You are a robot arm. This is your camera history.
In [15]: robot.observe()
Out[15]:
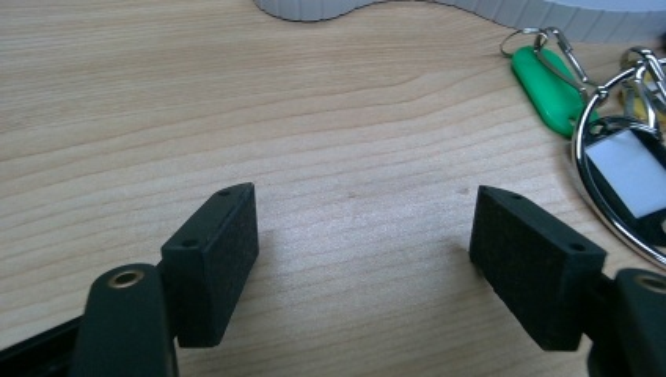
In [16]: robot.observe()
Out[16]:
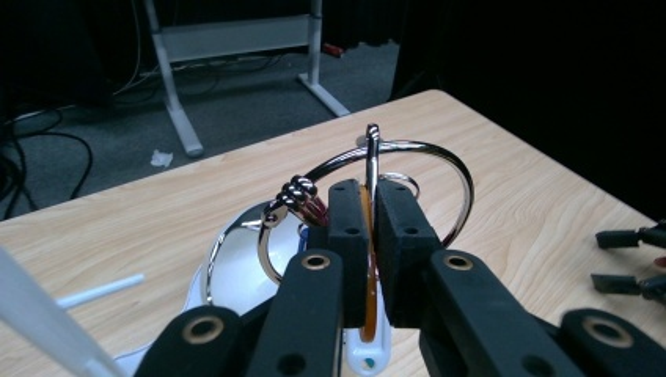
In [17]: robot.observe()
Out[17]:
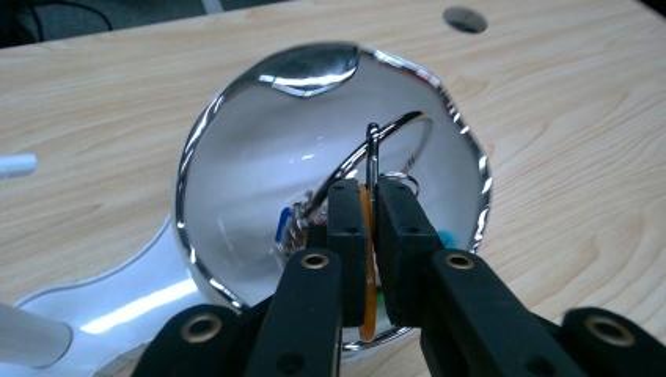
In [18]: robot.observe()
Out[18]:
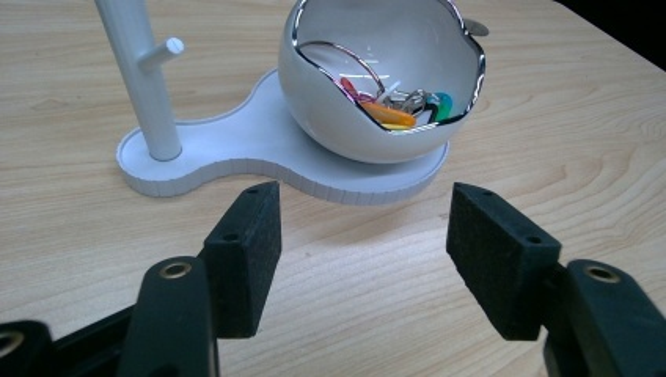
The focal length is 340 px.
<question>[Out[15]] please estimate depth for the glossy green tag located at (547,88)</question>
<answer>18 cm</answer>
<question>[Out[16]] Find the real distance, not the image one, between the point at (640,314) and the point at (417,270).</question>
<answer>44 cm</answer>
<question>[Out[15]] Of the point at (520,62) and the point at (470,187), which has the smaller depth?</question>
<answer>the point at (470,187)</answer>
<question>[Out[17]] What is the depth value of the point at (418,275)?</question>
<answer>8 cm</answer>
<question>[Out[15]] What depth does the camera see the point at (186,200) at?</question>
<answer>14 cm</answer>
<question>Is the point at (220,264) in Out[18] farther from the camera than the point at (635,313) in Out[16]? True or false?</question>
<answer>false</answer>
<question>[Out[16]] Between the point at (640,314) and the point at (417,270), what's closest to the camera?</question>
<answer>the point at (417,270)</answer>
